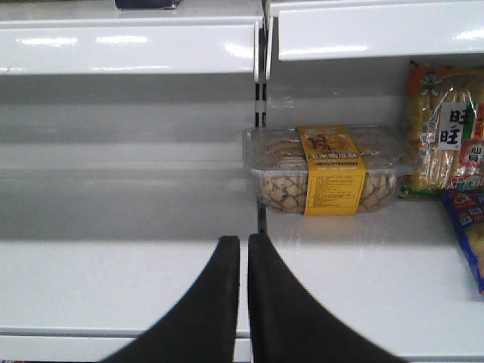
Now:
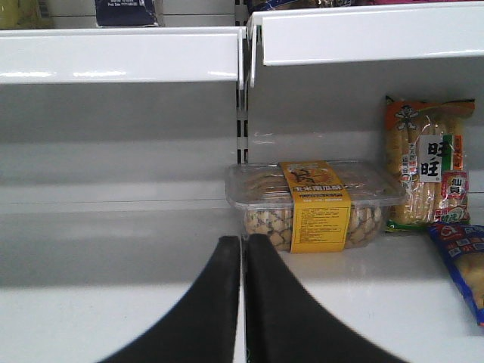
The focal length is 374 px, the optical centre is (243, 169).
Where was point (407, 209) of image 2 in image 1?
[423, 175]
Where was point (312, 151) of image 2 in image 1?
[331, 115]
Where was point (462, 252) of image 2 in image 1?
[473, 222]
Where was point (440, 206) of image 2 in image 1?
[457, 173]
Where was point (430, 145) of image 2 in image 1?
[452, 113]
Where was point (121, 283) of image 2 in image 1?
[145, 240]
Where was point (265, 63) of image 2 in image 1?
[280, 58]
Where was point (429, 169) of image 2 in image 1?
[449, 137]
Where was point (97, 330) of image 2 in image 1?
[125, 282]
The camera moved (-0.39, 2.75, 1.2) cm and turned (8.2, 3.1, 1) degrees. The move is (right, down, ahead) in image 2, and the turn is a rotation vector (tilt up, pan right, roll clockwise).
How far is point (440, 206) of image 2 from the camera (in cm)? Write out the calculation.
Same point in image 1: (457, 173)
Lens distortion: small
Corrected for the turn = (457, 173) rotated by (-8.2, -3.1, -1) degrees = (434, 223)
Disparity in y = 223 − 206 = 17 px
Pixels from centre = 223 − 169 = 54 px
Depth = (focal length × move down − pixels from centre × move ahead) / disparity = (374 × 2.75 − 54 × 1.2) / 17 = (1028.5 − 64.8) / 17 = 963.7 / 17 = 56.7 cm
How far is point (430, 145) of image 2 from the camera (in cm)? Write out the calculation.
Same point in image 1: (452, 113)
Lens distortion: small
Corrected for the turn = (452, 113) rotated by (-8.2, -3.1, -1) degrees = (423, 164)
Disparity in y = 164 − 145 = 19 px
Pixels from centre = 164 − 169 = -5 px
Depth = (focal length × move down − pixels from centre × move ahead) / disparity = (374 × 2.75 − (-5) × 1.2) / 19 = (1028.5 − (-6)) / 19 = 1034.5 / 19 = 54.4 cm
